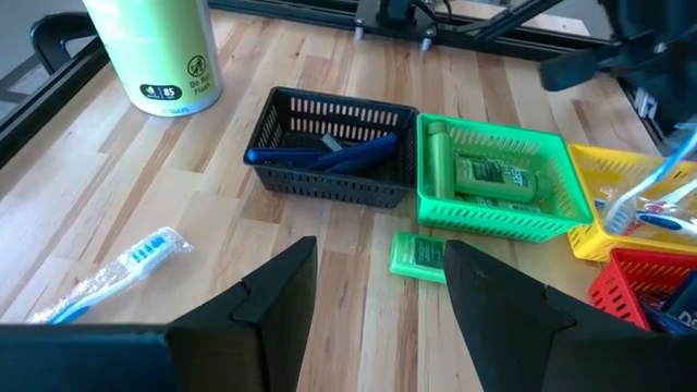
Horizontal move in the image needed to bring the black basket at (303, 114) to the green basket at (534, 148): right.
In this picture, the black basket at (303, 114) is positioned, with respect to the small green bottle at (417, 256), to the left.
The green basket at (534, 148) is the target; the vertical direction the small green bottle at (417, 256) needs to travel in the image is up.
the on-screen vertical direction for getting the small green bottle at (417, 256) to the black basket at (303, 114) is up
